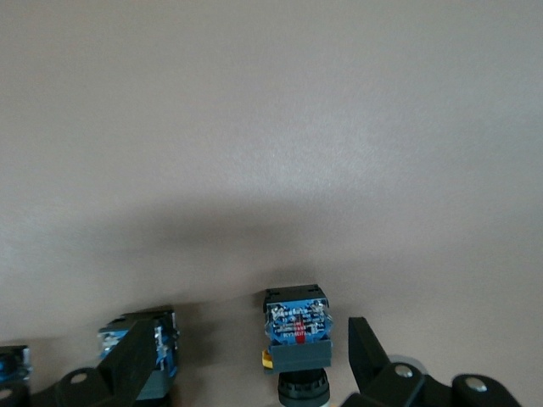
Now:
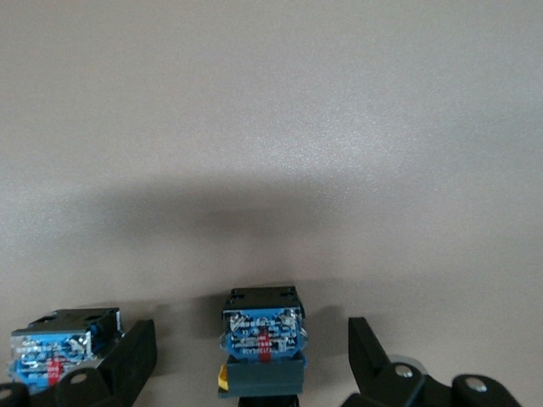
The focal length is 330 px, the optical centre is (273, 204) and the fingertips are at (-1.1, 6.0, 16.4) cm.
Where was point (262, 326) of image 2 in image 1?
[297, 314]
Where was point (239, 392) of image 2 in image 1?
[281, 368]
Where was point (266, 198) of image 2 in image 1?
[291, 215]
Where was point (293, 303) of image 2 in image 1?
[319, 295]
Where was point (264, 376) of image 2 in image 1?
[300, 354]
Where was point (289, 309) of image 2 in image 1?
[317, 300]
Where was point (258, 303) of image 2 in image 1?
[292, 297]
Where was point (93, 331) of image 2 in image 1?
[161, 327]
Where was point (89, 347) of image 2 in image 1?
[160, 339]
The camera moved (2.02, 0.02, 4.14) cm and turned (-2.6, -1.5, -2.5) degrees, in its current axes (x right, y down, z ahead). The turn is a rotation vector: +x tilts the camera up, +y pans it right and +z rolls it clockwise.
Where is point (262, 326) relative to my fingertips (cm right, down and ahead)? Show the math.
Match in image 1: (297, 314)
Lens distortion: small
Without the rotation = (297, 314) rotated by (2.6, 1.5, 2.5) degrees = (301, 299)
Shift in x = 301 - 262 = 39 px
Pixels from centre = 301 - 273 = 28 px
Depth = (focal length × move right - pixels from centre × move ahead) / shift = (330 × 2.02 - 28 × 4.14) / 39 = (666.6 - 115.92) / 39 = 550.68 / 39 = 14.1 cm
Right of the camera = (x - centre x) × depth / focal length = (262 - 273) × 14.1 / 330 = -0.5 cm
Down from the camera = (y - centre y) × depth / focal length = (326 - 204) × 14.1 / 330 = 5.2 cm
Offset = (right, down, depth) - fingertips = (-0.5, 5.2, 14.1) - (-1.1, 6.0, 16.4) = (0.6, -0.8, -2.3) cm
Between the fingers? yes
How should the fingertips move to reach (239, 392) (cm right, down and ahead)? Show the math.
Match in image 1: (281, 368)
Lens distortion: small
Without the rotation = (281, 368) rotated by (2.6, 1.5, 2.5) degrees = (283, 350)
Shift in x = 283 - 239 = 44 px
Pixels from centre = 283 - 273 = 10 px
Depth = (focal length × move right - pixels from centre × move ahead) / shift = (330 × 2.02 - 10 × 4.14) / 44 = (666.6 - 41.4) / 44 = 625.2 / 44 = 14.2 cm
Right of the camera = (x - centre x) × depth / focal length = (239 - 273) × 14.2 / 330 = -1.5 cm
Down from the camera = (y - centre y) × depth / focal length = (392 - 204) × 14.2 / 330 = 8.1 cm
Offset = (right, down, depth) - fingertips = (-1.5, 8.1, 14.2) - (-1.1, 6.0, 16.4) = (-0.4, 2.1, -2.2) cm
Between the fingers? no
